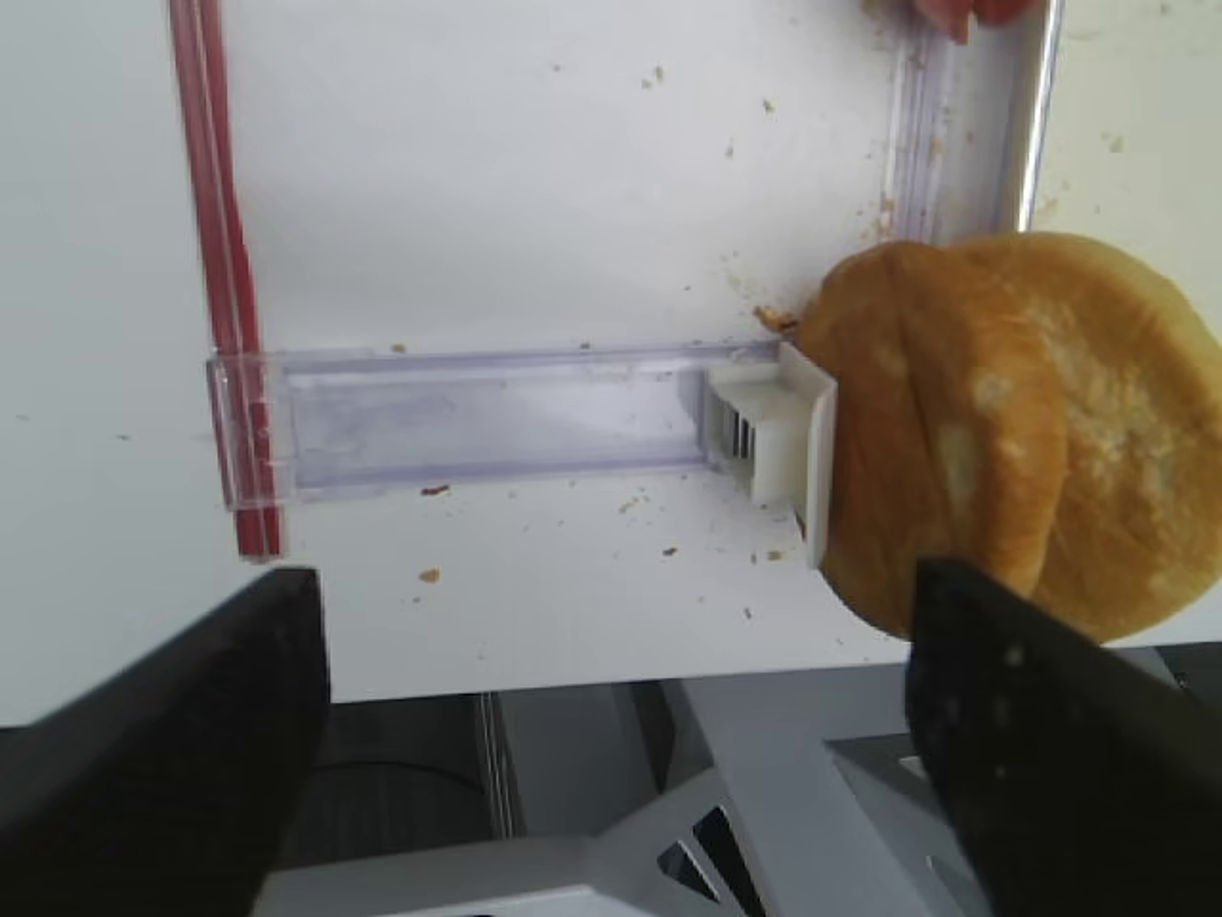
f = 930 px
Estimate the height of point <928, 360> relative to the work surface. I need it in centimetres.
approximately 6.5 cm

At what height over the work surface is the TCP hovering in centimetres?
approximately 12.7 cm

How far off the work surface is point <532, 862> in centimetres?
approximately 2.0 cm

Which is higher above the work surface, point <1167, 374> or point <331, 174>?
point <1167, 374>

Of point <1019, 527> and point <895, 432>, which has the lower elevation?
point <895, 432>

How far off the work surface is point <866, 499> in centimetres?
approximately 5.5 cm

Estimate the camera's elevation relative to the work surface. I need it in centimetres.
approximately 23.0 cm

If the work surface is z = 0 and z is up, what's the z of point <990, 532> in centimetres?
approximately 8.7 cm

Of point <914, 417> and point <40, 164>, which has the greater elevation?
point <914, 417>

